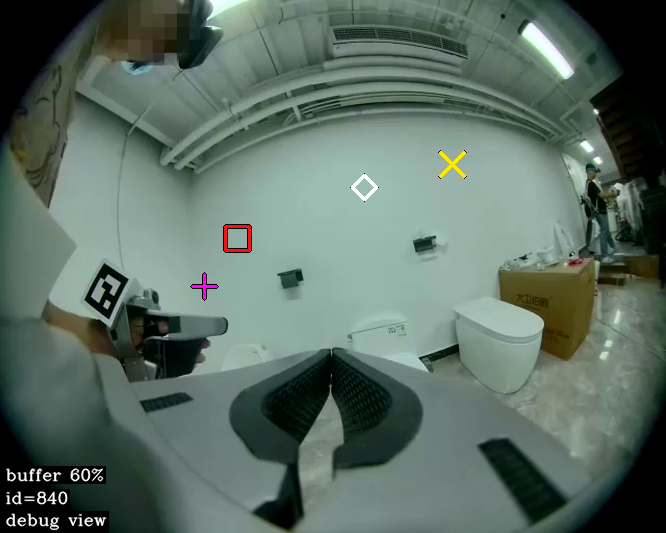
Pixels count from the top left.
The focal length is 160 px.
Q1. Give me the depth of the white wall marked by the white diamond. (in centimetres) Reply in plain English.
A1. The estimated depth of the white wall marked by the white diamond from the camera is 130 centimetres.

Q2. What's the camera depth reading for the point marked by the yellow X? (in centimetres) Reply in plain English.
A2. In camera coordinates, the point marked by the yellow X has a depth of 121 centimetres.

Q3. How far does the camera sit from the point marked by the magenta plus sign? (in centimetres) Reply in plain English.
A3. The point marked by the magenta plus sign is at a depth of 145 centimetres.

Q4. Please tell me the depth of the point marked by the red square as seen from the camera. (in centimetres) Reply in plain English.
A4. In camera coordinates, the point marked by the red square has a depth of 142 centimetres.

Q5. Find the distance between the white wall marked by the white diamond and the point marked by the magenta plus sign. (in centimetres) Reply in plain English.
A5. Measured point to point, the white wall marked by the white diamond and the point marked by the magenta plus sign are 195 centimetres apart.

